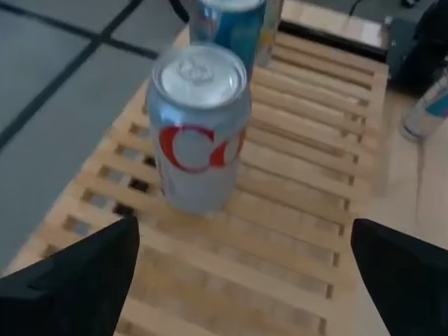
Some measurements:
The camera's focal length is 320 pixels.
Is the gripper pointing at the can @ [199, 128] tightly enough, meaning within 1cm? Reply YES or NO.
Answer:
NO
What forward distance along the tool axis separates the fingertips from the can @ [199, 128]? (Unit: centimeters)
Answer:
about 7.9cm
